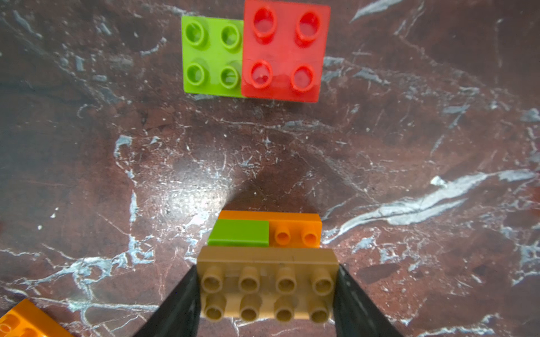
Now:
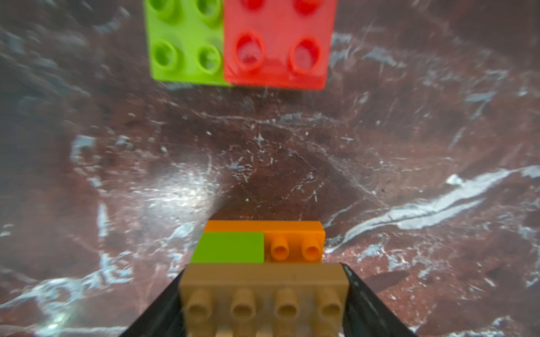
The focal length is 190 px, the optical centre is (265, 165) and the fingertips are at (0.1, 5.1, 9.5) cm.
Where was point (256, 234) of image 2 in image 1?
[262, 222]
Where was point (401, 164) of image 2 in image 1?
[389, 166]
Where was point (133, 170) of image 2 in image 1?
[162, 165]
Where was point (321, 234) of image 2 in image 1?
[318, 224]
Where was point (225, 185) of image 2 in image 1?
[237, 179]
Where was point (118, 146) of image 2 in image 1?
[151, 145]
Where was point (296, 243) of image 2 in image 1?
[296, 230]
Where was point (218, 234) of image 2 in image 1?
[230, 221]
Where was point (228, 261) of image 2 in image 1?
[238, 242]
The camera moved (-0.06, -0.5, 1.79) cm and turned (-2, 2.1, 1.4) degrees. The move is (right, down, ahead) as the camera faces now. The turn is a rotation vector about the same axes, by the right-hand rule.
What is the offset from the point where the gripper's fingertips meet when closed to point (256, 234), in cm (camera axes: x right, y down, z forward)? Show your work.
Match in image 1: (262, 222)
Lens distortion: small
With the camera's turn undone = (262, 222) rotated by (2, -2.1, -1.4) degrees = (256, 215)
Disparity in y = 215 - 234 = -19 px
Pixels from centre = 215 - 165 = 50 px
Depth = (focal length × move down - pixels from centre × move ahead) / disparity = (190 × (-0.5) - 50 × 1.79) / (-19) = (-95 - 89.5) / (-19) = -184.5 / (-19) = 9.7 cm
Right of the camera ≈ -0.5 cm
Down from the camera ≈ 3.3 cm
Offset = (right, down, depth) - fingertips = (-0.5, 3.3, 9.7) - (0.1, 5.1, 9.5) = (-0.6, -1.8, 0.2) cm
If I closed now, would that point be between the fingertips? maybe
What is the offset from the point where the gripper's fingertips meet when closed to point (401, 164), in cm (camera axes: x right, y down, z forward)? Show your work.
Match in image 1: (389, 166)
Lens distortion: small
With the camera's turn undone = (389, 166) rotated by (2, -2.1, -1.4) degrees = (379, 157)
Disparity in x = 379 - 401 = -22 px
Pixels from centre = 379 - 265 = 114 px
Depth = (focal length × move right - pixels from centre × move ahead) / disparity = (190 × (-0.06) - 114 × 1.79) / (-22) = (-11.4 - 204.06) / (-22) = -215.46 / (-22) = 9.8 cm
Right of the camera = (x - centre x) × depth / focal length = (401 - 265) × 9.8 / 190 = 7.0 cm
Down from the camera = (y - centre y) × depth / focal length = (164 - 165) × 9.8 / 190 = -0.1 cm
Offset = (right, down, depth) - fingertips = (7.0, -0.1, 9.8) - (0.1, 5.1, 9.5) = (6.9, -5.2, 0.3) cm
If I closed now, would that point be between the fingertips? no
